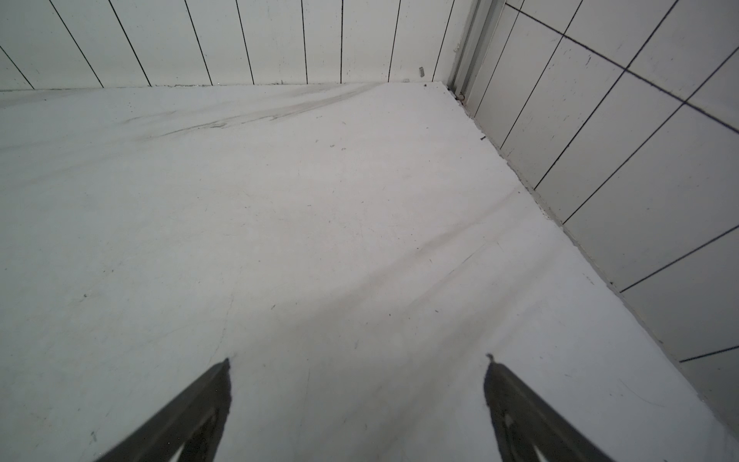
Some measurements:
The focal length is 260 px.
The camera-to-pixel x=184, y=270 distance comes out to 19 cm.
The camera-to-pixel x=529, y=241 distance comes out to 23 cm.
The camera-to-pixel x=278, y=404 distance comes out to 14 cm.
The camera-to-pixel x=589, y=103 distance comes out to 25 cm.
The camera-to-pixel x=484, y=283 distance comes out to 19 cm.
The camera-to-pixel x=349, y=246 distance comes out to 21 cm.
